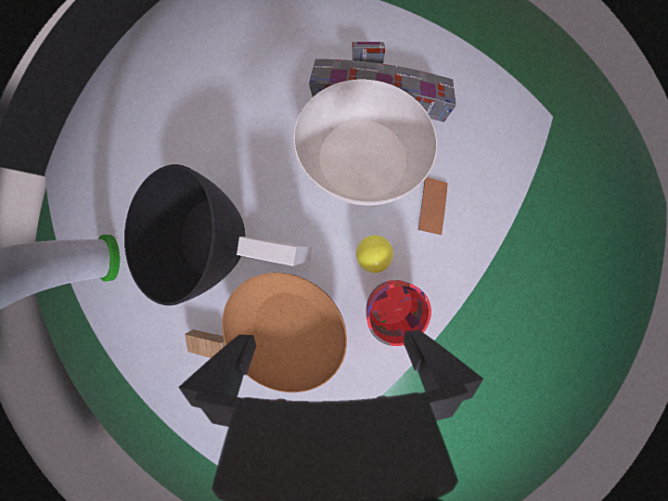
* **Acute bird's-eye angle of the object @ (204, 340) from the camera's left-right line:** 2 deg
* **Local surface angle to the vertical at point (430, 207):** 90 deg
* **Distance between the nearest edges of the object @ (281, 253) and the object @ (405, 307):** 74 mm
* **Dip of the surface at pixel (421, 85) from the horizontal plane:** 0 deg
